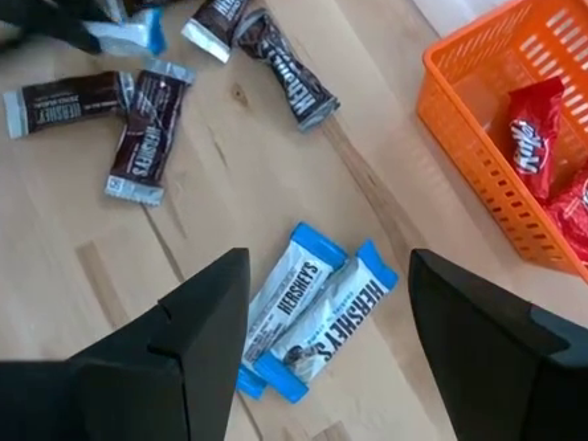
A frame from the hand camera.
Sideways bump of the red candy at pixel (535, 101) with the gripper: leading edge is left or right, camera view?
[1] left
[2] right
2
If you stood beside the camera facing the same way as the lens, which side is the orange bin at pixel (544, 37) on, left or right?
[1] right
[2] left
1
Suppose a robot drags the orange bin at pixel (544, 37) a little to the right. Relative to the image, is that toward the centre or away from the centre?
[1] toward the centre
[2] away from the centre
2
